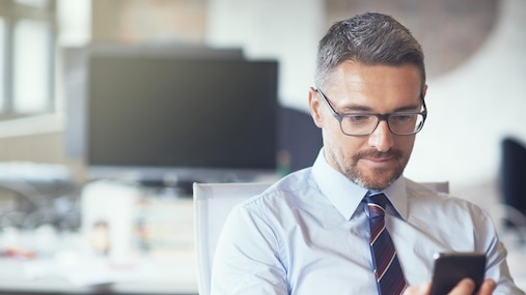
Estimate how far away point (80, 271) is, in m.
2.459
